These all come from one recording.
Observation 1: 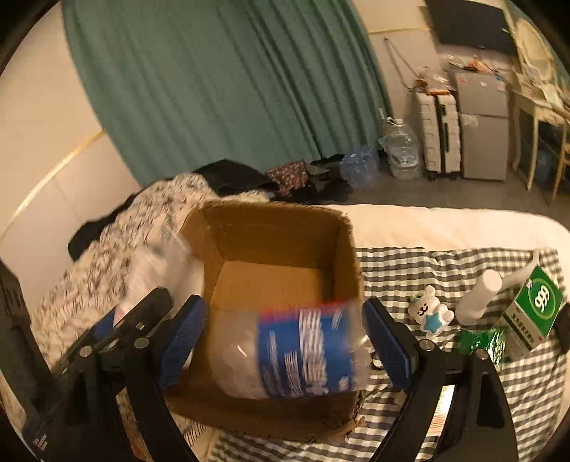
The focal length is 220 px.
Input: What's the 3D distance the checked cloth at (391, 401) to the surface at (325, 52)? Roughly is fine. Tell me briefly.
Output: roughly 2078 millimetres
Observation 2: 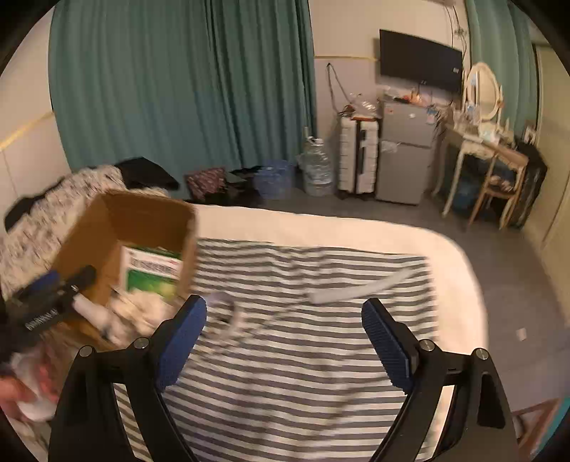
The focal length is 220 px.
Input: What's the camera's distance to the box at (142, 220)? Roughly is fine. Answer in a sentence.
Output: It's roughly 366 millimetres from the lens.
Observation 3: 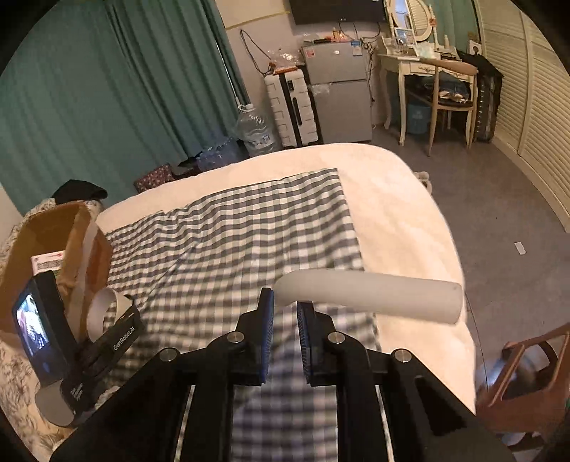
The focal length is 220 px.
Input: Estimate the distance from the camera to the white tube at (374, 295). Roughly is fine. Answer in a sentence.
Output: The white tube at (374, 295) sits about 121 millimetres away.
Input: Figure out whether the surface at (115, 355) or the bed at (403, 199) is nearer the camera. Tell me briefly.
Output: The surface at (115, 355), I think.
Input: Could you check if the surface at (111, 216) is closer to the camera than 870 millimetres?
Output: Yes
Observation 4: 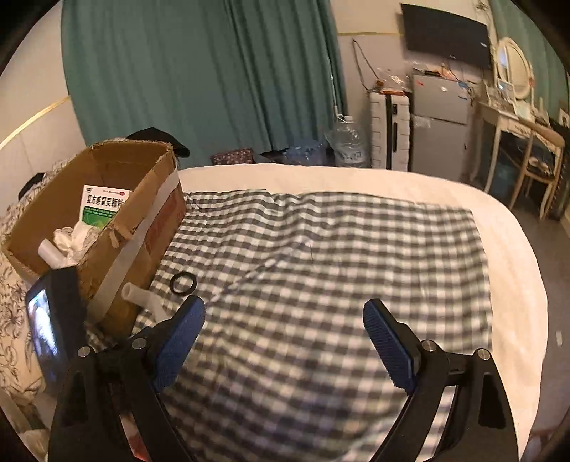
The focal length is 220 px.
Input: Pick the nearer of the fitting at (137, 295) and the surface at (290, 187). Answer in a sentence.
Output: Pretty sure it's the fitting at (137, 295).
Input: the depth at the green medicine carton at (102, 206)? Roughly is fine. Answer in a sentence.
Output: Its depth is about 182 millimetres.
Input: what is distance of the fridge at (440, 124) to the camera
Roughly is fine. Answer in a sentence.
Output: It's roughly 981 millimetres from the lens.
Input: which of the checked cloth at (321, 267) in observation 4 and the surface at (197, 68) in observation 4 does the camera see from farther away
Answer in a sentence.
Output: That's the surface at (197, 68) in observation 4.
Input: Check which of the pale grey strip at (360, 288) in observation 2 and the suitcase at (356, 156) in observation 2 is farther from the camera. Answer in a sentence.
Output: The suitcase is further.
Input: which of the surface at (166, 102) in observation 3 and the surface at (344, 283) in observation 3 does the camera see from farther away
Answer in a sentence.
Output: The surface at (166, 102) in observation 3, it's more distant.
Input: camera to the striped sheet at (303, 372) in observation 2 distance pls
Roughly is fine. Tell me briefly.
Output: Depth: 260 millimetres.
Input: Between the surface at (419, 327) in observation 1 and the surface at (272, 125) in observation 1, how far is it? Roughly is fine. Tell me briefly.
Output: Estimated: 1793 millimetres.
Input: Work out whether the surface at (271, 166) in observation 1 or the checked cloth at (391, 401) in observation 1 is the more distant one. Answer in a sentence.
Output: That would be the surface at (271, 166) in observation 1.
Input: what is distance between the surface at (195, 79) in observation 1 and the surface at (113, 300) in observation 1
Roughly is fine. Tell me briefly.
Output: 1329 millimetres
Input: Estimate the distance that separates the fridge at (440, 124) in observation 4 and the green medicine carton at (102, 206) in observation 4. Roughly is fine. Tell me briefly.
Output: 1582 millimetres or so.
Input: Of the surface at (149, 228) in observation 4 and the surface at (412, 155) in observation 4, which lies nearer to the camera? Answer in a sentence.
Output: The surface at (149, 228) in observation 4 is closest.
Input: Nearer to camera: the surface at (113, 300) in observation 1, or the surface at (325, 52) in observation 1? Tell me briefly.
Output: Closer: the surface at (113, 300) in observation 1
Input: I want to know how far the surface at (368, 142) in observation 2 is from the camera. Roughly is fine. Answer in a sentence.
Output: Its depth is about 1323 millimetres.
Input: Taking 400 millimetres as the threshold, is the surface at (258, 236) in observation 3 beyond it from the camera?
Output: No
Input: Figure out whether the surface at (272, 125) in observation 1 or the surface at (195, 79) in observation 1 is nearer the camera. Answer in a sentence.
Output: The surface at (195, 79) in observation 1 sits closer.
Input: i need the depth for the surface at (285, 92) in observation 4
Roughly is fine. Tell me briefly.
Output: Estimated at 1663 millimetres.
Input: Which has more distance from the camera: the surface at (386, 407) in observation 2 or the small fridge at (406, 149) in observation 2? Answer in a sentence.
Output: The small fridge at (406, 149) in observation 2 is more distant.
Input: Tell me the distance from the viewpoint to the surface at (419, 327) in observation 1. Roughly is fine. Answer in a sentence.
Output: Its depth is about 233 millimetres.
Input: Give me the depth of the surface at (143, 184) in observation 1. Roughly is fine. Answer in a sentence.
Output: It's 882 millimetres away.
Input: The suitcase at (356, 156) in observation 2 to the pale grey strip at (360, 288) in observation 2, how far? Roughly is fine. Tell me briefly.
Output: approx 1321 millimetres
